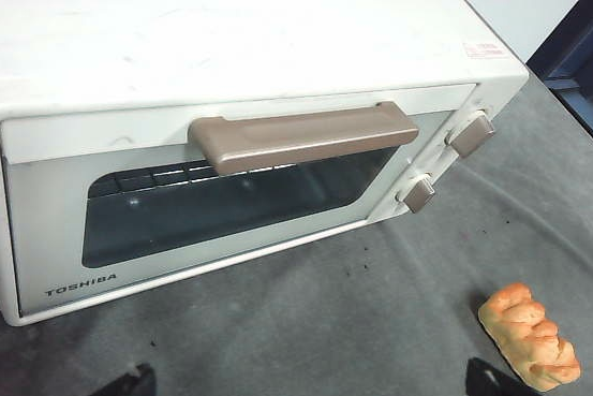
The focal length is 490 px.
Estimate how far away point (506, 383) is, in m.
0.104
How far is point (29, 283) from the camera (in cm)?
26.8
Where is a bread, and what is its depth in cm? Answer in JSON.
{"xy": [542, 356], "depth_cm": 45.1}
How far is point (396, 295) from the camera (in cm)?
47.4
